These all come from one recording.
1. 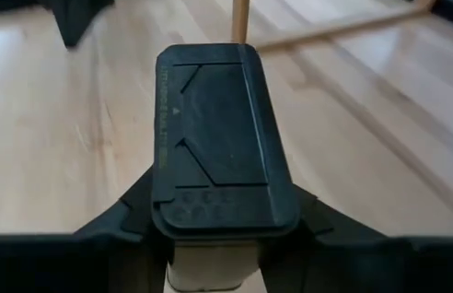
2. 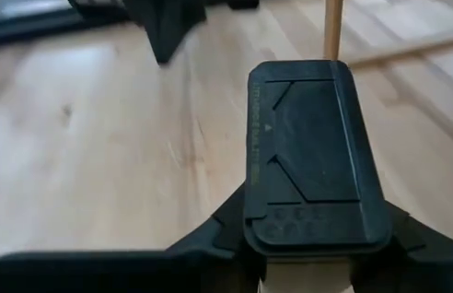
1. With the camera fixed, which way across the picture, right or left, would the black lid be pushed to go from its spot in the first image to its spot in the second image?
right
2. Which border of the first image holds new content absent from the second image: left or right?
right
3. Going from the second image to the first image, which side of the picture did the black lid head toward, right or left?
left
